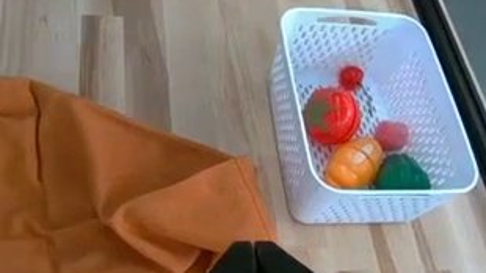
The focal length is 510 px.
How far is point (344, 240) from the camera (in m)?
0.463
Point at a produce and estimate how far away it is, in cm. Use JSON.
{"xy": [361, 141], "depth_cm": 47.4}
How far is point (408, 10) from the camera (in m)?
0.633
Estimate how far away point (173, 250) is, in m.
0.401
